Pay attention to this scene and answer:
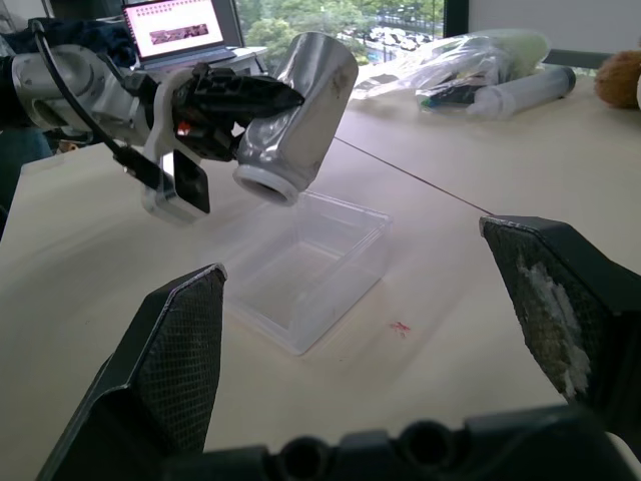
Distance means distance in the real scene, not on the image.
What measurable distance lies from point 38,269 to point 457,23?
2.601 feet

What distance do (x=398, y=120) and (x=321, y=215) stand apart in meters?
0.309

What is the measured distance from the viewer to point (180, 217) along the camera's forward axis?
11.16 inches

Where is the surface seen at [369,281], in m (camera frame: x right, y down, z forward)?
(0.037, 0.028, 0.270)

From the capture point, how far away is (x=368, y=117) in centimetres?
58.5

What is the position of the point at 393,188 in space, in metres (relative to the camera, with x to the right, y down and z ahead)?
(0.078, -0.050, 0.391)

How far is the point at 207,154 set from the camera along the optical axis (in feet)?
1.003

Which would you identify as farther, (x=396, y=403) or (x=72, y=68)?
(x=72, y=68)

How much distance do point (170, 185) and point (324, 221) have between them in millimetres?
114

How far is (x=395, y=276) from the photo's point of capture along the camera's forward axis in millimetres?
283

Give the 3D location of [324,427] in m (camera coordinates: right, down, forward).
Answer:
(0.005, 0.095, 0.199)

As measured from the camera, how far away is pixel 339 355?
0.235m

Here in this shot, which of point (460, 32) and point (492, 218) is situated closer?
point (492, 218)

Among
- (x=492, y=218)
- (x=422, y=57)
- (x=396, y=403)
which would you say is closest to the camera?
(x=492, y=218)

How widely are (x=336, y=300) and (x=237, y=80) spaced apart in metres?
0.158

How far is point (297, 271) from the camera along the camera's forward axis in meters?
0.304

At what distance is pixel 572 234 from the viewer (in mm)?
74

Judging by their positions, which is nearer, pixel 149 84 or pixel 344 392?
pixel 344 392

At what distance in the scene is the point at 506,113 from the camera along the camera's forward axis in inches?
18.66

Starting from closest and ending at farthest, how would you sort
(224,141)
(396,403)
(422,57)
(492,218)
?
(492,218)
(396,403)
(224,141)
(422,57)

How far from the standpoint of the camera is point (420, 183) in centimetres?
39.1

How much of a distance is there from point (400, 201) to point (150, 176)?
21.4cm

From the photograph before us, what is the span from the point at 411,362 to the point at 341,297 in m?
0.058
